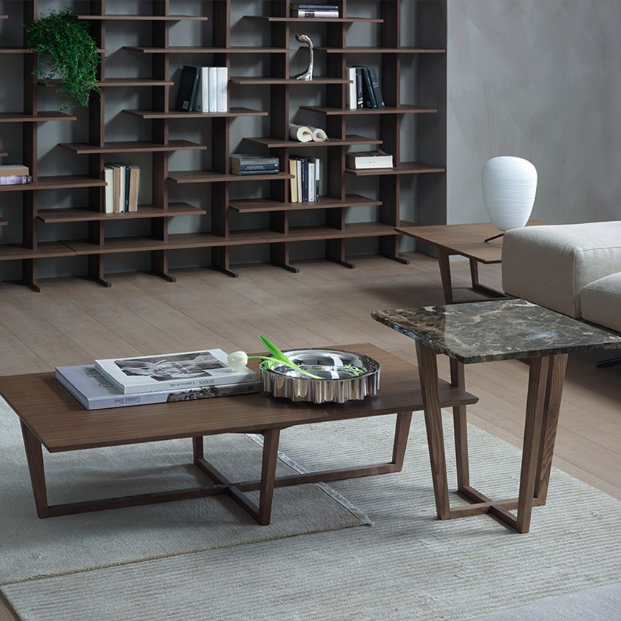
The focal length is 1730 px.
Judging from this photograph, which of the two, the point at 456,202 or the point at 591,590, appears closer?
the point at 591,590

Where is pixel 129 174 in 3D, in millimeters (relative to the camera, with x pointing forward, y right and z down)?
(9131, -953, -715)

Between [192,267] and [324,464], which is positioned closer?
[324,464]

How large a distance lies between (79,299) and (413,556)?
4800 mm

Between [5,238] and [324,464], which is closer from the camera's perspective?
[324,464]

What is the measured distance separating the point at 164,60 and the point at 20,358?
8.58 feet

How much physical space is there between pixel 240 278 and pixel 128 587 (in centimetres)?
575

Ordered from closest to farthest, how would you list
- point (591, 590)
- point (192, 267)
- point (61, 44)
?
point (591, 590), point (61, 44), point (192, 267)

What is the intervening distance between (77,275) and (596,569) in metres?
5.92

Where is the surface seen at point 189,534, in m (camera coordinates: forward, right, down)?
(4.23, -0.30, 0.55)

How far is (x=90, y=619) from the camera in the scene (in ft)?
11.7

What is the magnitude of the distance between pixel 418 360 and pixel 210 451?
1144mm

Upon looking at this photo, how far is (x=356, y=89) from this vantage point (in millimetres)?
9907

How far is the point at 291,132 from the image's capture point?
9.73m

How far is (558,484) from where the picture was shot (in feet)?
15.8

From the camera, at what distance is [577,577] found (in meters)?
3.91

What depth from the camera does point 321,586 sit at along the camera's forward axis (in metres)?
3.82

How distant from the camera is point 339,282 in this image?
9.35m

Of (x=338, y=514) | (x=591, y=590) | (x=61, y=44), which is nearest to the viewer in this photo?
(x=591, y=590)

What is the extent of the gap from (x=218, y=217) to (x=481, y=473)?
196 inches

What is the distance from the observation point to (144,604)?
3.66 m

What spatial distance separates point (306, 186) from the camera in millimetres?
9832

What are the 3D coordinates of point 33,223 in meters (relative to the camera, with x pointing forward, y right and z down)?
(8.89, -1.42, -0.45)
